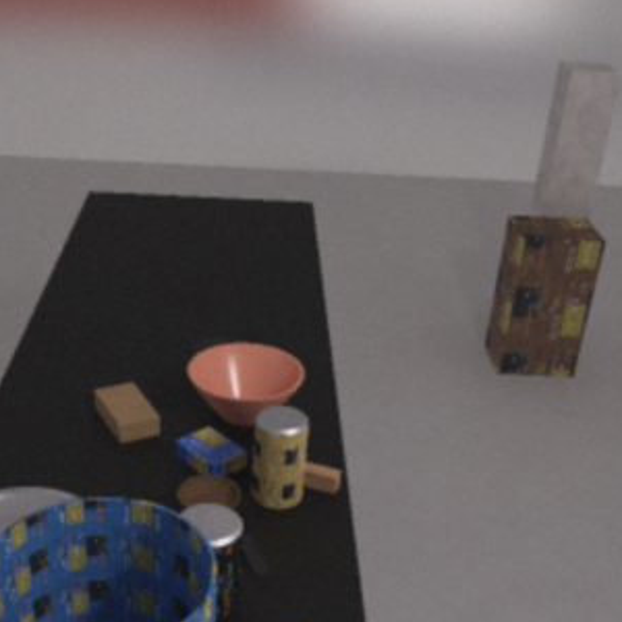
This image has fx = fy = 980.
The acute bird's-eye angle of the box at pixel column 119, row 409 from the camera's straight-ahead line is 32°.
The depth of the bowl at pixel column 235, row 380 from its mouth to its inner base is 6.6cm.
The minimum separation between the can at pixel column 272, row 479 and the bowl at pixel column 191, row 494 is 2.0cm.
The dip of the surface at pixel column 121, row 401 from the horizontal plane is 1°.
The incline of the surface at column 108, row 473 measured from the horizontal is 0°.
